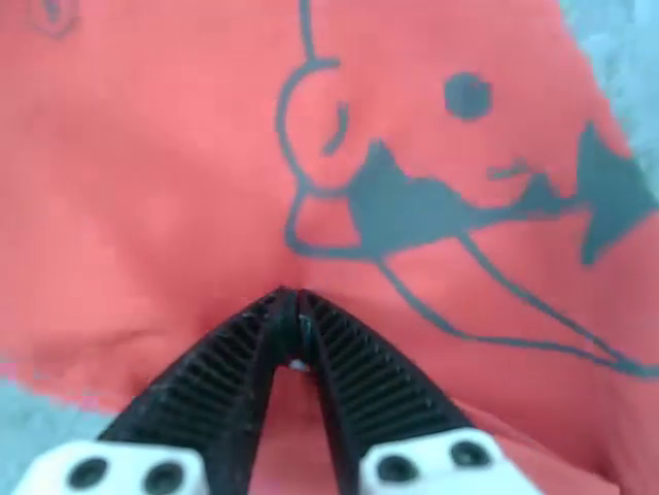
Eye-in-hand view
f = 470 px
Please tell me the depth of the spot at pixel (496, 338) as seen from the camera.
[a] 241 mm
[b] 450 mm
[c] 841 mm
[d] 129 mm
[d]
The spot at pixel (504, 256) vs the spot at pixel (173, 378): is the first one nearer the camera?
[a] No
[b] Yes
[a]
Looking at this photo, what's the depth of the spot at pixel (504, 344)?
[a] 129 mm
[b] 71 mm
[a]
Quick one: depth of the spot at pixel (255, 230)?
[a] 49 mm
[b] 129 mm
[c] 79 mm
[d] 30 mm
[b]
